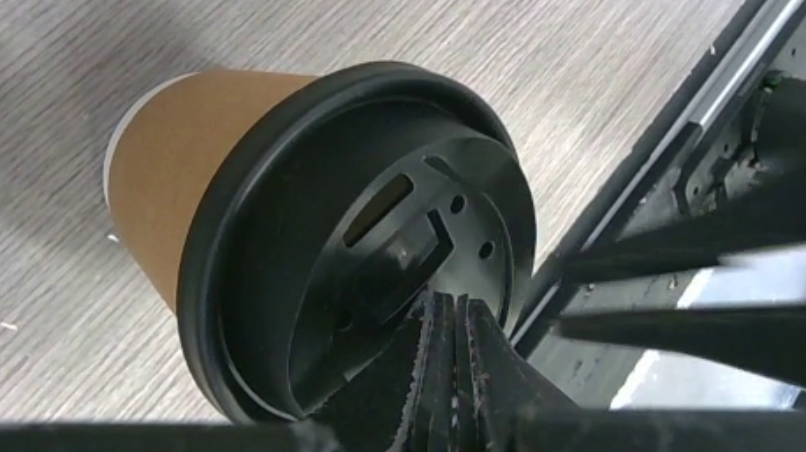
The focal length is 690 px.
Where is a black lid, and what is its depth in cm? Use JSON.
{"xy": [379, 189], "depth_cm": 12.4}
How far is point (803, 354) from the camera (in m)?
0.119
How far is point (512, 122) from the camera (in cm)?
30.9
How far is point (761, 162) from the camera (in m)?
0.479
